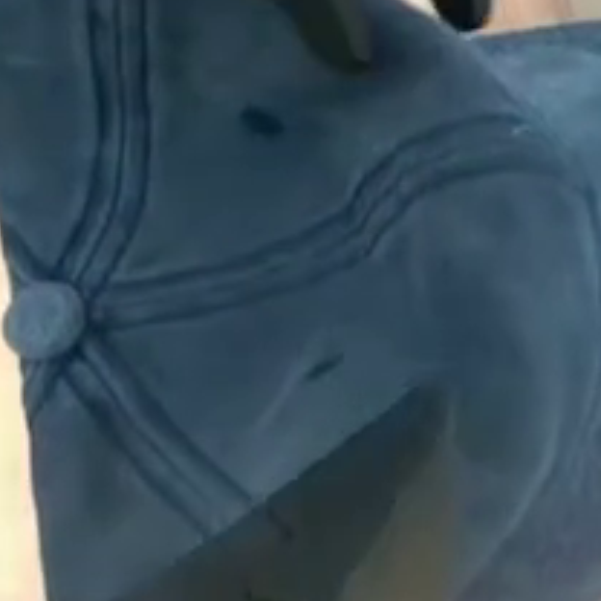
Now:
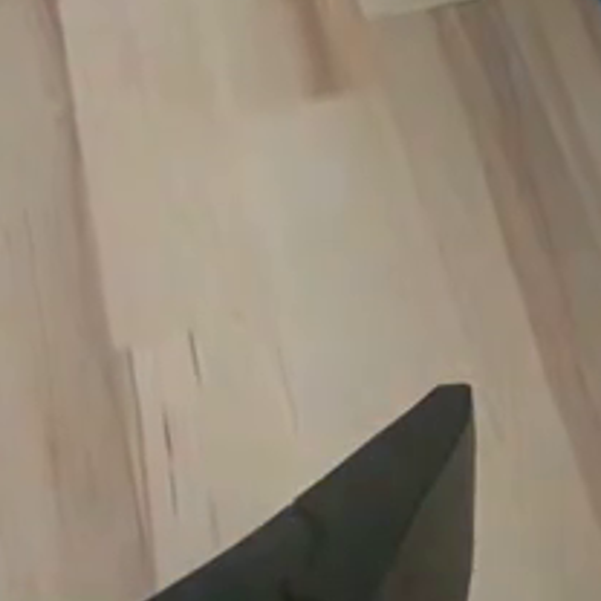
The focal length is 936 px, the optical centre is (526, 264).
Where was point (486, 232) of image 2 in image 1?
hidden
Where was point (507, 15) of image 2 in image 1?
hidden
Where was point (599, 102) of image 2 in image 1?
out of view
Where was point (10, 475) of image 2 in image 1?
out of view
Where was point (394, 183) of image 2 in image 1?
hidden
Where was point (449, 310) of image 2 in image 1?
hidden
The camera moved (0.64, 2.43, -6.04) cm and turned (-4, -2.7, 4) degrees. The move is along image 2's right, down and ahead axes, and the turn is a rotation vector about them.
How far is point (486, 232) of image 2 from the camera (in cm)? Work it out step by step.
Match in image 1: hidden, so can't triangulate
Estimated depth ≈ 27.9 cm
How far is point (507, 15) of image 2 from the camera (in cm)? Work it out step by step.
Match in image 1: hidden, so can't triangulate
Estimated depth ≈ 31.4 cm
